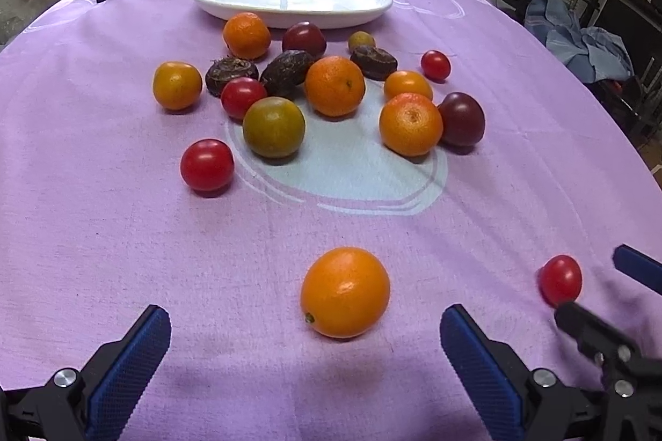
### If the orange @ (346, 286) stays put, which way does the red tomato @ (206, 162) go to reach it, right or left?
Right

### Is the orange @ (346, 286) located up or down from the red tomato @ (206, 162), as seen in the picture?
Down

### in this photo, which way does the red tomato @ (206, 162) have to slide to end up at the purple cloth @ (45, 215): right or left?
Left

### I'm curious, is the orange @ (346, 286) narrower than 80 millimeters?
Yep

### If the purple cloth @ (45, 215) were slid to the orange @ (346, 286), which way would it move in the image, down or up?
Down

